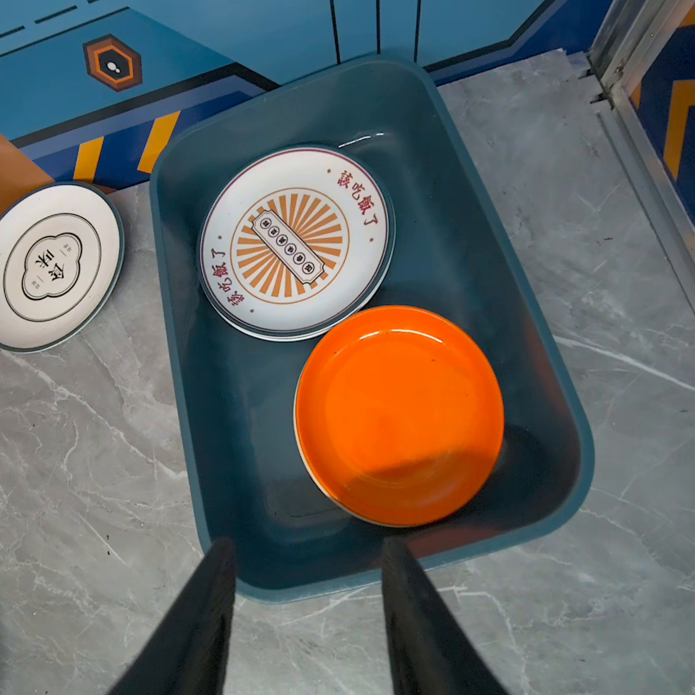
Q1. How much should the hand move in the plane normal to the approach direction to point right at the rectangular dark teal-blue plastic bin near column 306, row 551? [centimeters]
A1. The gripper should go 0.3 centimeters left and 17.4 centimeters down.

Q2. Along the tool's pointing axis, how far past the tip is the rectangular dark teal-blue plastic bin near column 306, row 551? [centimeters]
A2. Around 13.2 centimeters forward.

